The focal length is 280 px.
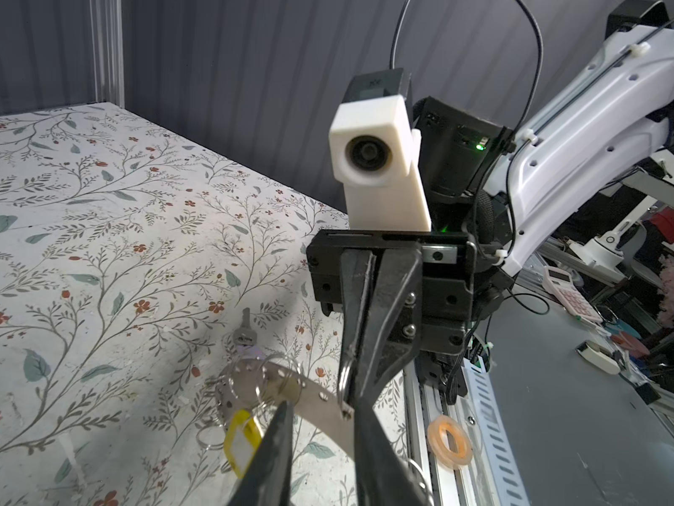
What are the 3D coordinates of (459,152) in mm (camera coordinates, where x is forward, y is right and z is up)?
(207, 87, 67)

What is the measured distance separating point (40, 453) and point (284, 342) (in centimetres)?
20.9

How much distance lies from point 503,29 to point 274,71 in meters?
0.424

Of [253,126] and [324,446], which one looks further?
[253,126]

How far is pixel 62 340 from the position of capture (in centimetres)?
24.1

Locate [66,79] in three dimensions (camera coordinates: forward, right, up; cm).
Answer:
(53.7, -54.0, 32.3)

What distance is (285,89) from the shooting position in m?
0.592

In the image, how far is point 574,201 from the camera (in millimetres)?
328

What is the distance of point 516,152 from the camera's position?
28.3 centimetres

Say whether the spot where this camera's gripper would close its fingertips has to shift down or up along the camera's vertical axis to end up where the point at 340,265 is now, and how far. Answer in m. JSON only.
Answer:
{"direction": "up", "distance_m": 0.044}

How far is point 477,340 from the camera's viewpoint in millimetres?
489

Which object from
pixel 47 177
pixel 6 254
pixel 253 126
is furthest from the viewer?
pixel 253 126

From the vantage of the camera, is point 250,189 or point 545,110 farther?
point 250,189

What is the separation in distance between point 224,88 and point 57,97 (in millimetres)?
320

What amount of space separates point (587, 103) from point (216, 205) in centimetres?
48.7

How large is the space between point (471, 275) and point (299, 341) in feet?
0.761

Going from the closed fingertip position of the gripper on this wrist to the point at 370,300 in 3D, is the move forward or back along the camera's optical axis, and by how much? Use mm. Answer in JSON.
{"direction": "forward", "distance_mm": 57}

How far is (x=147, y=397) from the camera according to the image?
0.238 metres

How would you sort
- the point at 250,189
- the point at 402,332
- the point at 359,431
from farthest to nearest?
the point at 250,189 > the point at 402,332 > the point at 359,431

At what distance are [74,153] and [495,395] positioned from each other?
72.4cm

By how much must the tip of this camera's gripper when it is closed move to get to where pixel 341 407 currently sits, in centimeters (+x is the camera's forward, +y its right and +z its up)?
(2.4, 0.7, -0.9)

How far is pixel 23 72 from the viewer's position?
0.465 metres

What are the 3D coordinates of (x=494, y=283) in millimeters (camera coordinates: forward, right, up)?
(353, 189, -34)

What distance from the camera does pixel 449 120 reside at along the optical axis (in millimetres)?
206

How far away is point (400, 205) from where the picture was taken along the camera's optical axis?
168 millimetres

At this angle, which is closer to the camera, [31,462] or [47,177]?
[31,462]

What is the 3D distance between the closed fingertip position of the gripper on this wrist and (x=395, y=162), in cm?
10.5
